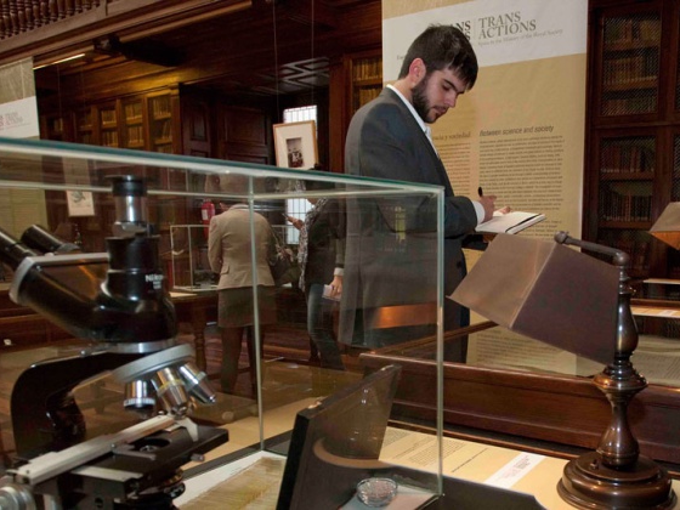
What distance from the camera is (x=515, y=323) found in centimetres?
76

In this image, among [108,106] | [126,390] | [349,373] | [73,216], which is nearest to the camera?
[126,390]

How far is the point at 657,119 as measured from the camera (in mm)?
3762

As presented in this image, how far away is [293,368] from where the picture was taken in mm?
1865

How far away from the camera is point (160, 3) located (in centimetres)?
410

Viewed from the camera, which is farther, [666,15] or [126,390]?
[666,15]

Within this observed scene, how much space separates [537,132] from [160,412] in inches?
102

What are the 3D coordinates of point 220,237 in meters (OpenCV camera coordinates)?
(-0.29, -0.04, 1.40)

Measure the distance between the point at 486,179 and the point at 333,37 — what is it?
6.87 feet

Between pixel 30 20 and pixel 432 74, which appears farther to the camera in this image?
pixel 30 20

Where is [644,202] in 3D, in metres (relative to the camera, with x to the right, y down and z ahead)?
(2.08, -0.36, 3.91)

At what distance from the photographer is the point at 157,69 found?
19.0 ft

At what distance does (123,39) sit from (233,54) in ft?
3.11

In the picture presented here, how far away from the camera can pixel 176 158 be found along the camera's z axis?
0.59 metres

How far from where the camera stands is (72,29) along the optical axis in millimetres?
4698

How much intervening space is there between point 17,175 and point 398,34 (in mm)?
2839

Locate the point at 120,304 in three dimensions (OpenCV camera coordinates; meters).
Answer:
(-0.20, 0.05, 0.54)

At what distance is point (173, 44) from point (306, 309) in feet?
12.6

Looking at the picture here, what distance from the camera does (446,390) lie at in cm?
133

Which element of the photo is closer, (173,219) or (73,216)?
(73,216)

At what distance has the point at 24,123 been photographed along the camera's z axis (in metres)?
3.59

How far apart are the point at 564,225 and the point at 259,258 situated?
5.78 feet

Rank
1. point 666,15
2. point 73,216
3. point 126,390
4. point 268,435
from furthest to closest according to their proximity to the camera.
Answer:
point 666,15
point 268,435
point 73,216
point 126,390
